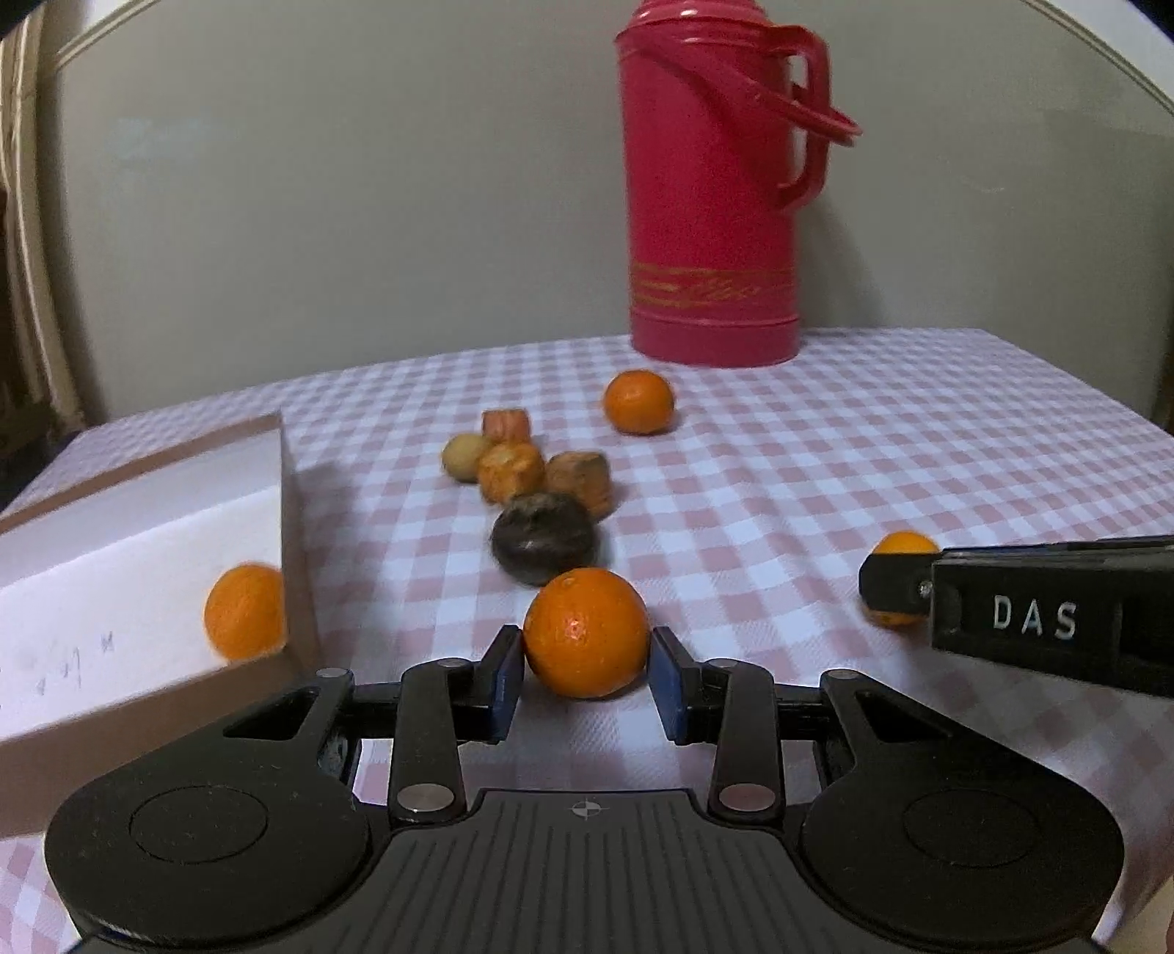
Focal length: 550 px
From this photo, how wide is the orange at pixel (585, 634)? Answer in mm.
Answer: About 34 mm.
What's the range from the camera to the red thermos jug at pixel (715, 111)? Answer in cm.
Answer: About 31 cm.
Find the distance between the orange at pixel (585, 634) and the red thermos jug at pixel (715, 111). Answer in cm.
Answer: About 38 cm.
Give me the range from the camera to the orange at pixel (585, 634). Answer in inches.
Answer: About 5 in.
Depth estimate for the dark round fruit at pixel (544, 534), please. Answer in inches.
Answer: About 8 in.
